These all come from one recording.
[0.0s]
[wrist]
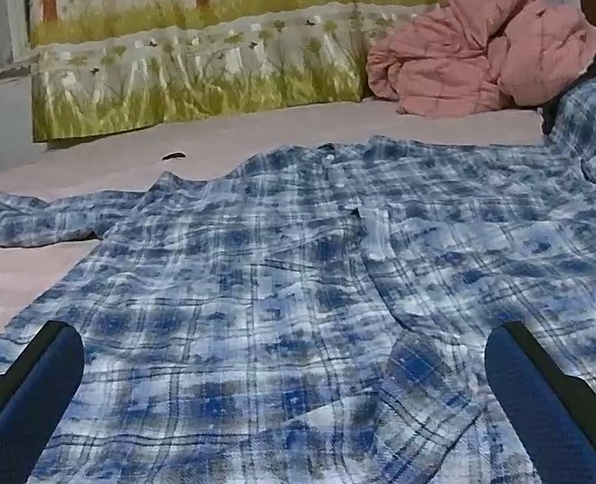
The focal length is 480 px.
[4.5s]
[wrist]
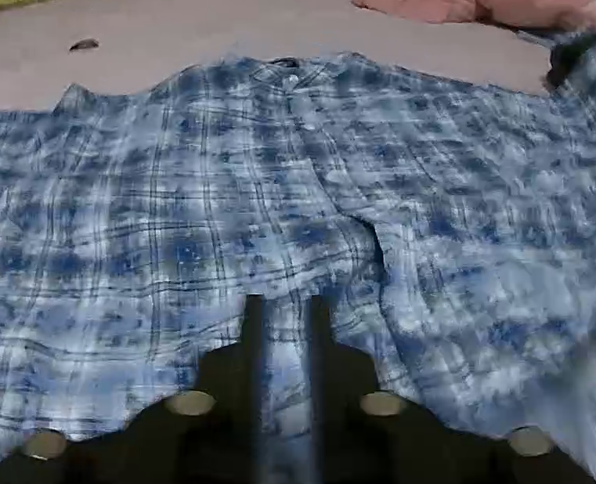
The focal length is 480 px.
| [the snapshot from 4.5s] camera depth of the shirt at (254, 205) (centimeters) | 36.8 |
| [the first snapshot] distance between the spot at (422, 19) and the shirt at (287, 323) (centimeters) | 125.5 |
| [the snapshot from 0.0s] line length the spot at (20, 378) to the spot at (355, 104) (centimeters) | 146.5 |
